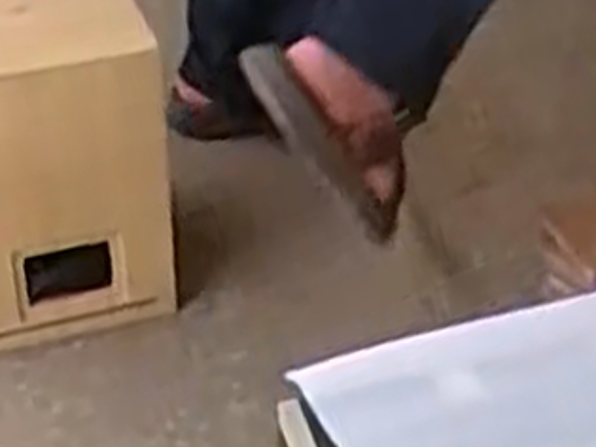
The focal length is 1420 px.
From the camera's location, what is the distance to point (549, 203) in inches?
54.94

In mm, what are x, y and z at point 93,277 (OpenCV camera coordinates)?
(-176, 46, 1229)

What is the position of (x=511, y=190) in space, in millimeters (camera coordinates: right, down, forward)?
(226, -35, 1497)

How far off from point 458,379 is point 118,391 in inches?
16.78

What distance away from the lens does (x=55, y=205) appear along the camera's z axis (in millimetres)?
1165

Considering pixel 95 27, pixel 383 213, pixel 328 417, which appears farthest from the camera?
pixel 383 213

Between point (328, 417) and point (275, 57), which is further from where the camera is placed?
point (275, 57)

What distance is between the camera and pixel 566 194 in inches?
55.00

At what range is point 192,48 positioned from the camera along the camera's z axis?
4.761 ft

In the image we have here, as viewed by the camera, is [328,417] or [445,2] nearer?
[328,417]

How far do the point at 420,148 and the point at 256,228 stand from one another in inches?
15.31

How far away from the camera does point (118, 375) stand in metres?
1.21

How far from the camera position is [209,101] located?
1.50 metres

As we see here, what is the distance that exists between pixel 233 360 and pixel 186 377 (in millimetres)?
52

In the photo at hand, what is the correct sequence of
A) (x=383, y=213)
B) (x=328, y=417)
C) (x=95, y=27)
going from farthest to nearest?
(x=383, y=213) > (x=95, y=27) > (x=328, y=417)

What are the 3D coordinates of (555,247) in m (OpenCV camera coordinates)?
(0.220, 0.020, 1.208)

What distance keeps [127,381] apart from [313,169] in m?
0.24

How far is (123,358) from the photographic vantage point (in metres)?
1.25

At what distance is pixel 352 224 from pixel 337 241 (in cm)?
2.4

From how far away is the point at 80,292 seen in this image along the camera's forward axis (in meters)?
1.24

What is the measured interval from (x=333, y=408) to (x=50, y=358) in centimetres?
48.9

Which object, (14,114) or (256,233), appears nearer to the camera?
(14,114)

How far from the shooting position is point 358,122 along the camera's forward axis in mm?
1168
